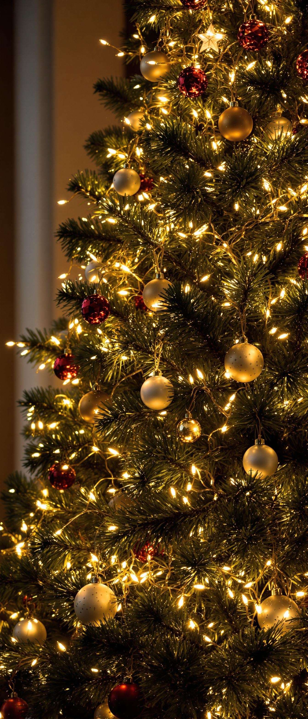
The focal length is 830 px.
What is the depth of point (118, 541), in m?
1.298
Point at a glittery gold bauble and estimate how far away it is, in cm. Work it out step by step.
Pixel: (243, 361)
Edges: (236, 344), (251, 380)
Apparent size = sqrt((251 - 236)^2 + (380 - 344)^2) = 39 px
Physical size: about 6.0 cm
Depth = focal length * physical size / apparent size = 830 * 6.0 / 39 = 127.7 cm
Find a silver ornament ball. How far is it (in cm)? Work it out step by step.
Pixel: (95, 603)
Edges: (75, 613), (114, 593)
Apparent size = sqrt((114 - 75)^2 + (613 - 593)^2) = 44 px
Physical size: about 7.0 cm
Depth = focal length * physical size / apparent size = 830 * 7.0 / 44 = 132.0 cm
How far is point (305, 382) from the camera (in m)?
1.283
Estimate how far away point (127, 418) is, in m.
1.455
